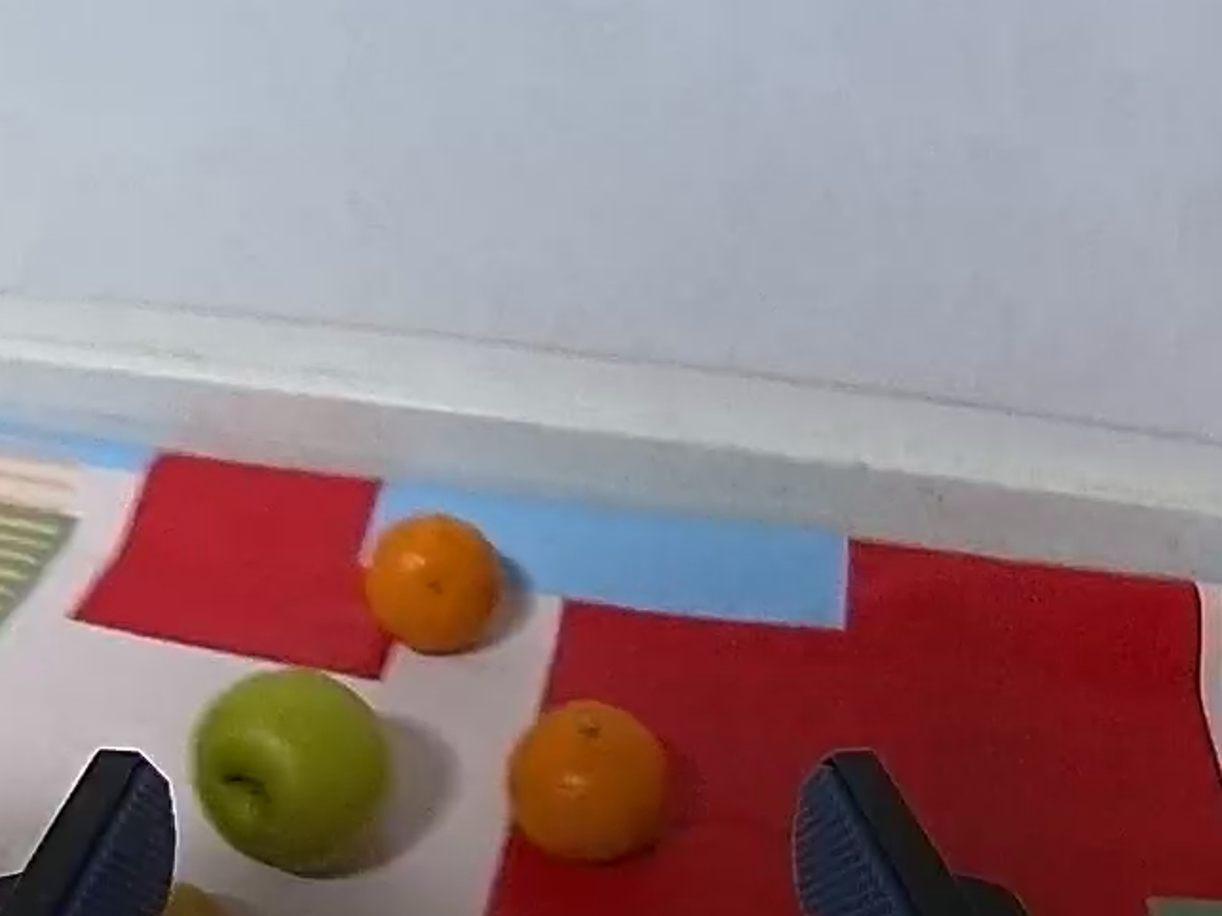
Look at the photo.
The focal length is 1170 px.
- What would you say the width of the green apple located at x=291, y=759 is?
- roughly 5 centimetres
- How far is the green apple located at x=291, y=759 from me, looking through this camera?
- roughly 26 centimetres
